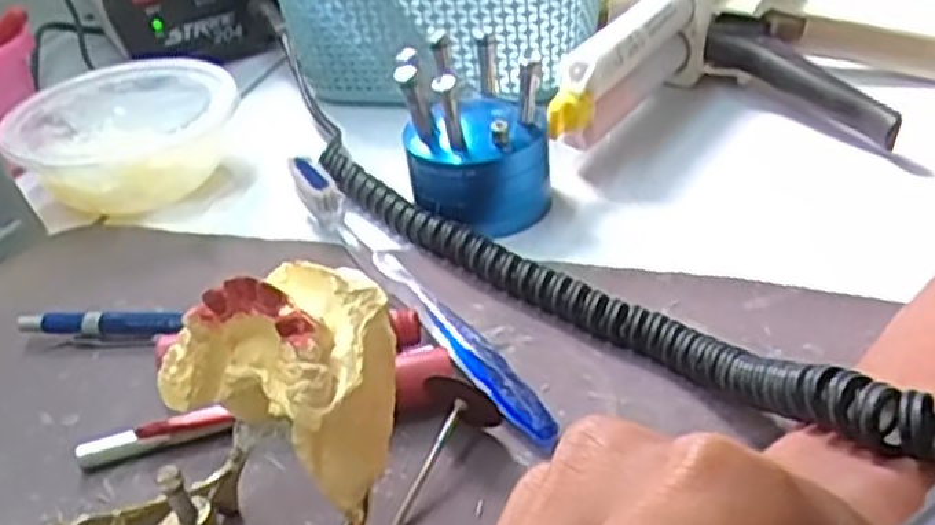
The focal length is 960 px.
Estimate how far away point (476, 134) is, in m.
0.36
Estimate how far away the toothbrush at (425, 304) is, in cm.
34.4
